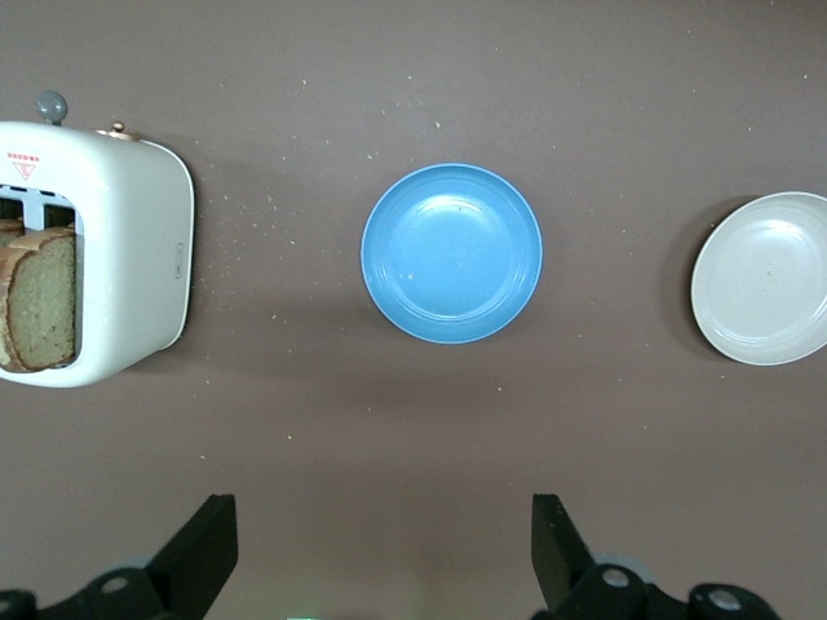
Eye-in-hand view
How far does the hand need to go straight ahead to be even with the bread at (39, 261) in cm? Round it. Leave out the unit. 22
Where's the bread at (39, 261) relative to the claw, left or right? left
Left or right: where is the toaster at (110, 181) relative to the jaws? left
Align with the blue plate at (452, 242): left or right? right
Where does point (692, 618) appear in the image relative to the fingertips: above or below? Below.
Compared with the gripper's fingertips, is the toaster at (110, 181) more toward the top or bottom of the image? Top.
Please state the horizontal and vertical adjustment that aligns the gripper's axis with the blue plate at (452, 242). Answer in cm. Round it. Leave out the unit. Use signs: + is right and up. 5, 11
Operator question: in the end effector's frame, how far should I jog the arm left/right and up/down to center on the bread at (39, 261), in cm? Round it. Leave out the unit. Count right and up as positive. -28, 8
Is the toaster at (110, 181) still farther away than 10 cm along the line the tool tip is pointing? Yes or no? Yes.
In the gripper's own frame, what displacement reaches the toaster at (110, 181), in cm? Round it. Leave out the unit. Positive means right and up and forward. -24, 15, 25
